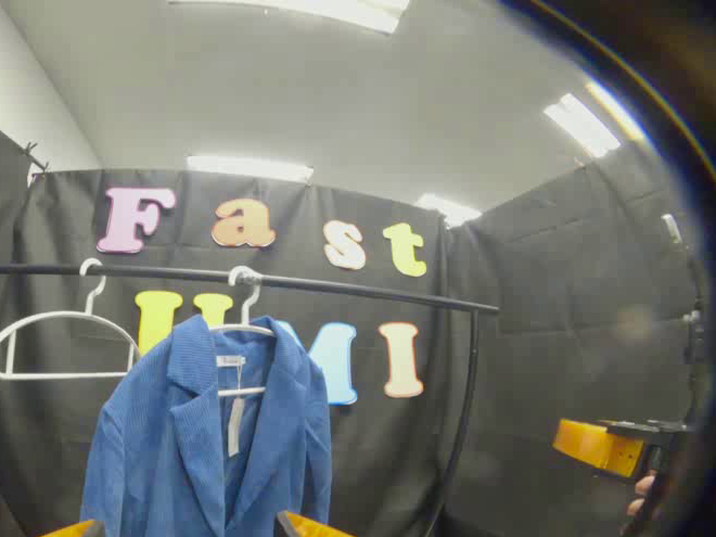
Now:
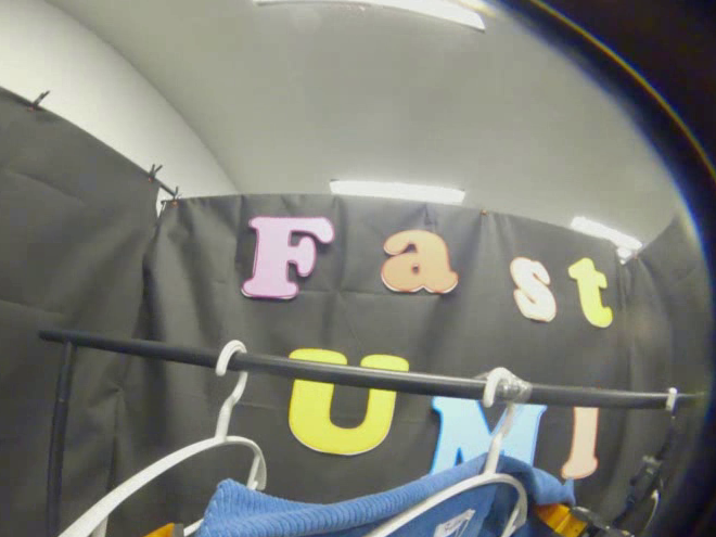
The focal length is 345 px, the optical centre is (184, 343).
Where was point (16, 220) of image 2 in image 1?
out of view
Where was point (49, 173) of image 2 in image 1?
out of view
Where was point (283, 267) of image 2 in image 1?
[132, 227]
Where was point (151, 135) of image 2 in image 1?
[26, 110]
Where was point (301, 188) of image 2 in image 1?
[153, 164]
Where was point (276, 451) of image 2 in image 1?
hidden
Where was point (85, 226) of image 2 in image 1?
out of view
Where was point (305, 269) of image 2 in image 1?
[149, 229]
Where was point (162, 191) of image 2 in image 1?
[33, 165]
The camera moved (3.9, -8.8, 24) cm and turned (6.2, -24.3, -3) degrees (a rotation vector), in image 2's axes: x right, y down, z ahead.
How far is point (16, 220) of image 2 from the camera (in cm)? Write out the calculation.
Same point in image 1: out of view, so can't triangulate
Depth ≈ 78.4 cm
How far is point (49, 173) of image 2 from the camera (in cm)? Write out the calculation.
Same point in image 1: out of view, so can't triangulate
Depth ≈ 85.1 cm
